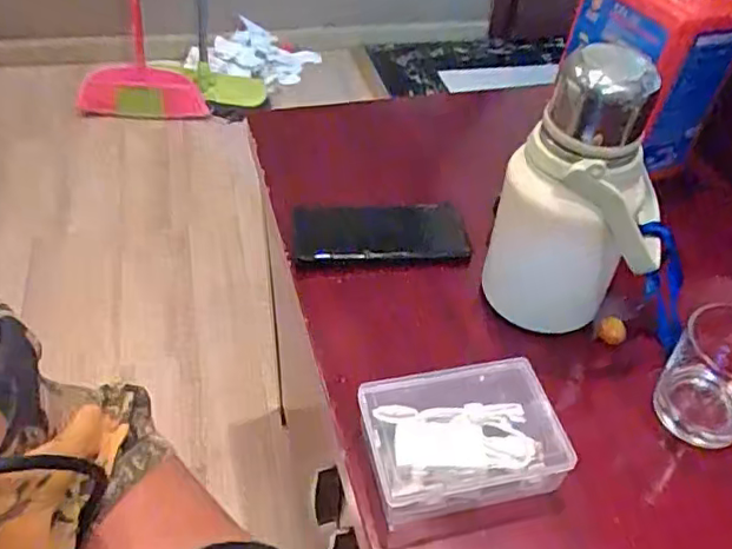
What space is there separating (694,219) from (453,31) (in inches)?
68.38

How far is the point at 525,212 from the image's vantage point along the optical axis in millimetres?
524

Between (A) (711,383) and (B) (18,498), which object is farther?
(A) (711,383)

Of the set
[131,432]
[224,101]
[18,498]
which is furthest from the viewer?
[224,101]

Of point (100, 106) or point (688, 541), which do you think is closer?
point (688, 541)

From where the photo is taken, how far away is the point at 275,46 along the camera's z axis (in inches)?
73.60

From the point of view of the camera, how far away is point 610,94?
0.445 meters

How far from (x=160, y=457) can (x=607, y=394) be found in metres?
0.431

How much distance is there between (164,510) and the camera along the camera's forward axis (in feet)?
0.984

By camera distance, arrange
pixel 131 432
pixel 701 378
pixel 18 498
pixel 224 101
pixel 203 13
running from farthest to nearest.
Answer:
pixel 224 101 > pixel 203 13 > pixel 701 378 > pixel 131 432 > pixel 18 498

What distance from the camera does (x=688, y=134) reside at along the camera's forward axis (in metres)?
0.695

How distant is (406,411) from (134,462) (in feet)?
0.674

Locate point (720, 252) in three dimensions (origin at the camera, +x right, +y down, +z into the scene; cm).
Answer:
(42.8, -2.6, 79.0)

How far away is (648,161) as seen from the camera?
70.4 cm

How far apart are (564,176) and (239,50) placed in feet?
5.297

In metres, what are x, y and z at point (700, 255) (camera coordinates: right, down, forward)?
(0.405, -0.023, 0.793)

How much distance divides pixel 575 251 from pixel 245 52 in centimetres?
160.3

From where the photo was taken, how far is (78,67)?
1815mm

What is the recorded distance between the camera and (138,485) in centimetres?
30.9

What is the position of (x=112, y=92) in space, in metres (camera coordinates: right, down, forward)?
(-0.649, -0.467, 1.721)

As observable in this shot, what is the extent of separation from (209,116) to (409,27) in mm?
759

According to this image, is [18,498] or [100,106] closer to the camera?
[18,498]

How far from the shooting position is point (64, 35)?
1863 millimetres
